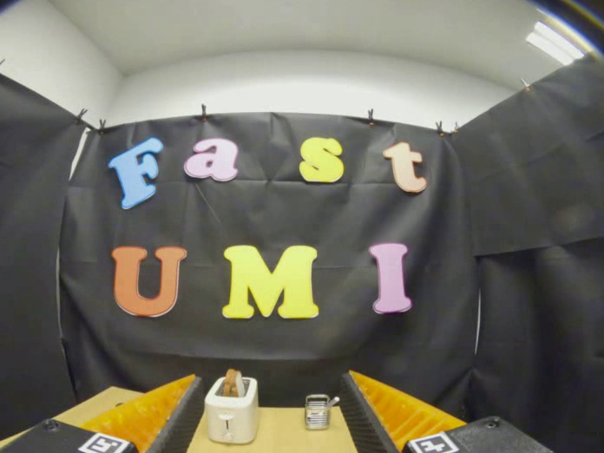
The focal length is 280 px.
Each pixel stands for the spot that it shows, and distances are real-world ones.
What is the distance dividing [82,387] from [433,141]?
2.105m

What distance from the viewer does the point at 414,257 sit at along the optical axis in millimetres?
1051

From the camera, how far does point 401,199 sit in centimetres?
114.8

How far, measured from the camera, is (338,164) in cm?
119.6

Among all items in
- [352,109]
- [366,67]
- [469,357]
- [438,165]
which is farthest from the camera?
[366,67]

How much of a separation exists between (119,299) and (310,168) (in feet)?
3.213

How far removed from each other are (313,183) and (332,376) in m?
0.850

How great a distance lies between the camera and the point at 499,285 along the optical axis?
0.923 metres

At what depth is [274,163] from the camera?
115.9 centimetres

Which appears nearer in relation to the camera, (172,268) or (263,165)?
(172,268)

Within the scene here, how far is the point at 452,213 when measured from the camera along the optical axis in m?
1.144

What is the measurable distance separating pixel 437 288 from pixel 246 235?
79.1 cm

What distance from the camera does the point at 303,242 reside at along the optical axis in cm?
105.4

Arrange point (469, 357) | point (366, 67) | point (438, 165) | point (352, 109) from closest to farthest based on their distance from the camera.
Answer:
point (469, 357)
point (438, 165)
point (352, 109)
point (366, 67)

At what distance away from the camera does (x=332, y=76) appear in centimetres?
147.5

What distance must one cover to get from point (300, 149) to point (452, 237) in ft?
2.543

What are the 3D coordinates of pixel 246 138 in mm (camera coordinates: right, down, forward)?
(-232, -456, 1198)

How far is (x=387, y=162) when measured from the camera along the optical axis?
1215mm

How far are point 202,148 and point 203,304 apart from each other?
0.764 meters

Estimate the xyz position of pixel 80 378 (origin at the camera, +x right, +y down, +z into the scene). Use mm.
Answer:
(-929, 697, 749)

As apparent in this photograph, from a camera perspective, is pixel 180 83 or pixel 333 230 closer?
pixel 333 230

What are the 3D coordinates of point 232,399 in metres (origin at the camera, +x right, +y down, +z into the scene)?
(-0.162, 0.477, 0.552)

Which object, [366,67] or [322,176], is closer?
[322,176]
